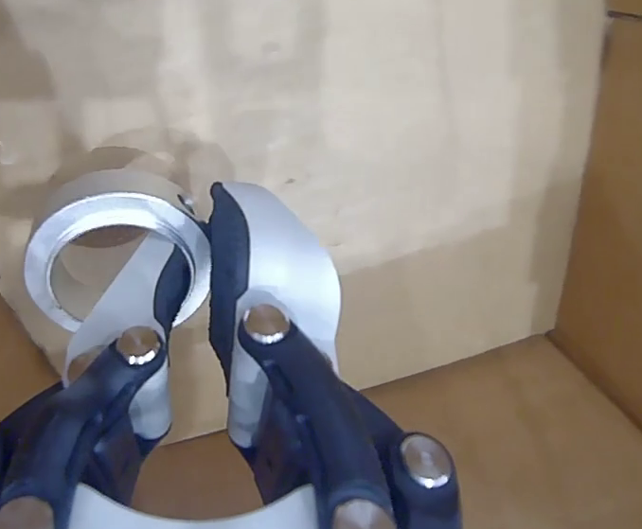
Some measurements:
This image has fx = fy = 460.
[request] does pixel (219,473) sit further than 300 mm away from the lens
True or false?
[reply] false
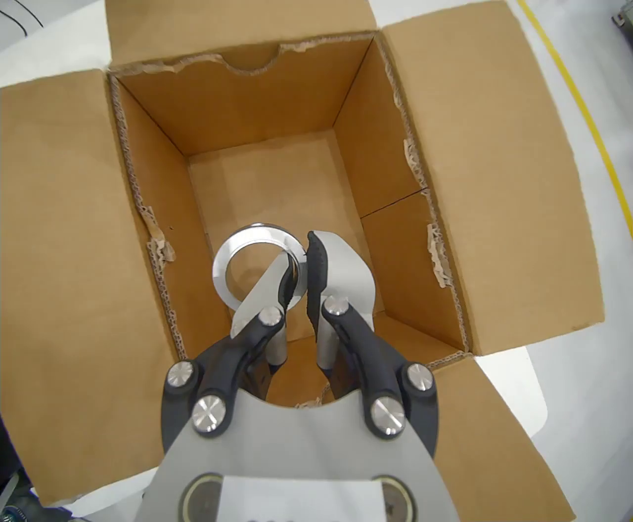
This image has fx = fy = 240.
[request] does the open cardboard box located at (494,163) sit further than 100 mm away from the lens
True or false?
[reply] true
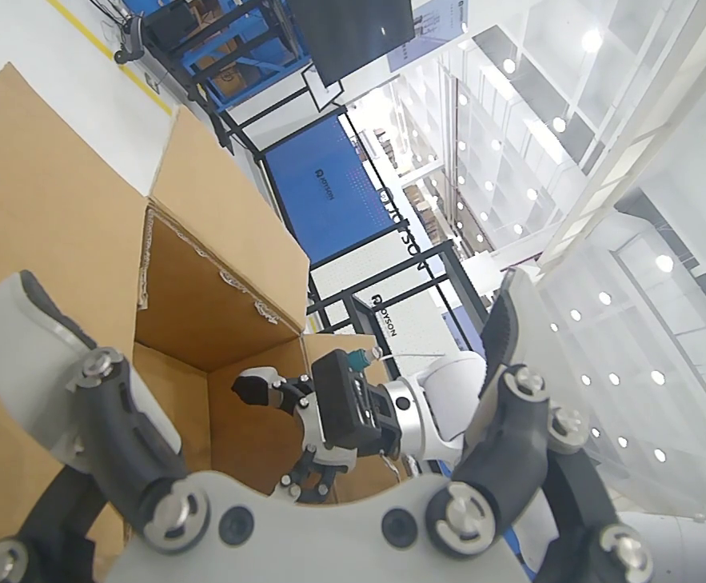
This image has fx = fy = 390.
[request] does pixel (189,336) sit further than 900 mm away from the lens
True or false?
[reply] false
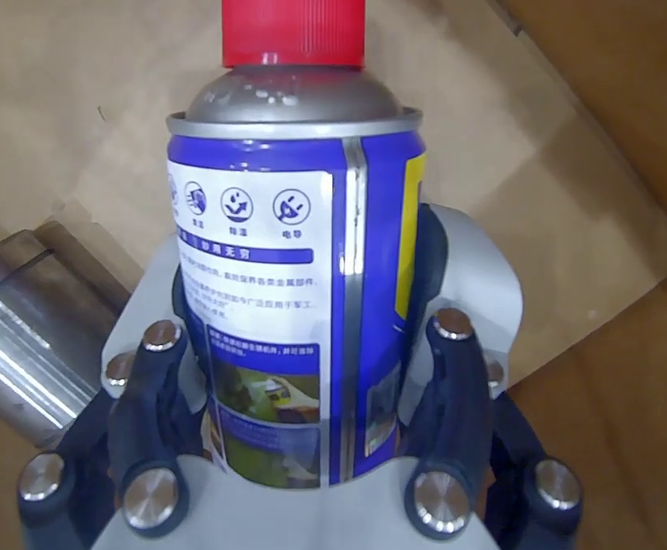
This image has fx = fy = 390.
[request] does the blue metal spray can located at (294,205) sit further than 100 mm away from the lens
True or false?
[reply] false
